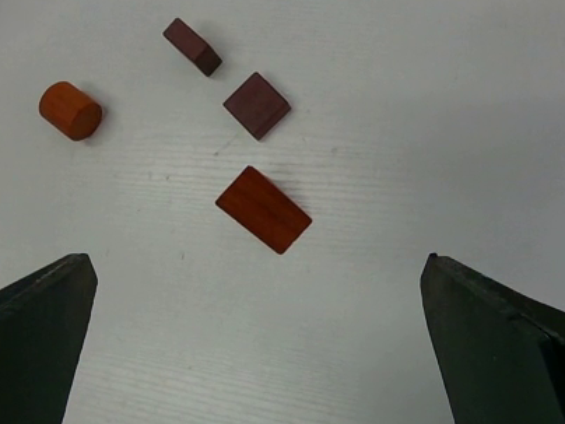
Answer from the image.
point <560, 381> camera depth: 0.083 m
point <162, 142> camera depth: 0.355 m
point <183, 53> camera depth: 0.329 m
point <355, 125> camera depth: 0.336 m
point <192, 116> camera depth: 0.354 m
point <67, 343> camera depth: 0.129 m
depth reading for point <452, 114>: 0.327 m
